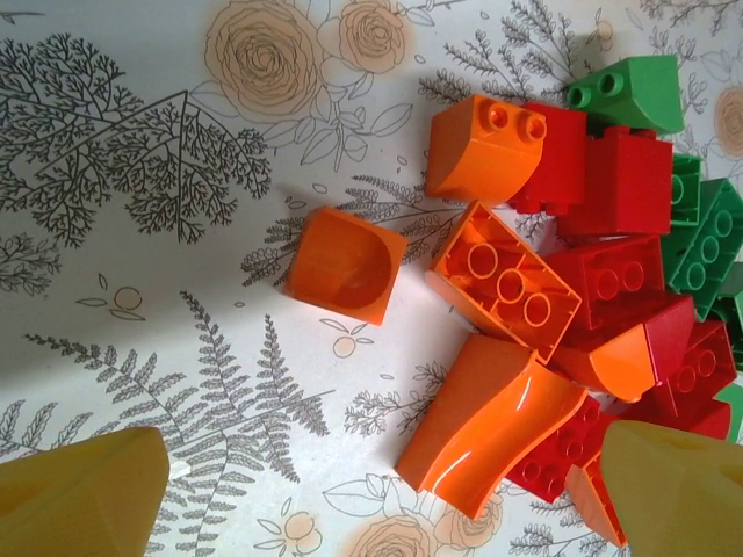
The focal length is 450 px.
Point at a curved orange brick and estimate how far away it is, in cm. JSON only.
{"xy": [493, 424], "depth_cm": 16.4}
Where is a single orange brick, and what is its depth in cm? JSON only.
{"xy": [346, 265], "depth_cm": 15.6}
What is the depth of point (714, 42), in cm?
24.2
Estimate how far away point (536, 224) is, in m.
0.200
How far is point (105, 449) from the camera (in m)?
0.079
